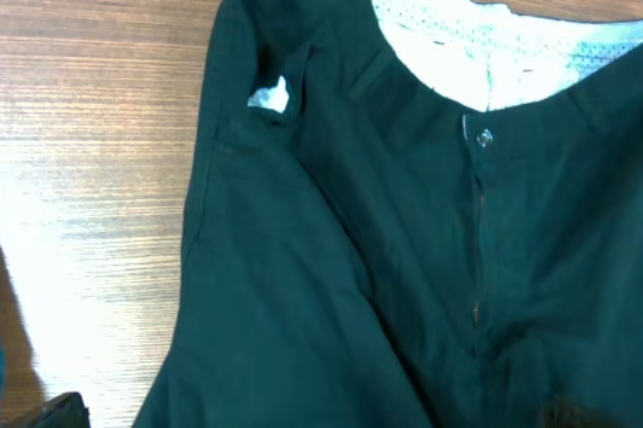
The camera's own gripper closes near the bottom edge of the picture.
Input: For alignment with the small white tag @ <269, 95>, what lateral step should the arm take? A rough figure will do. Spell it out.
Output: left three centimetres
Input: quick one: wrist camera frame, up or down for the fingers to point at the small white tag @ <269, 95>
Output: up
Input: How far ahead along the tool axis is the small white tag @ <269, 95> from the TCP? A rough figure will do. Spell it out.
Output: twenty-six centimetres
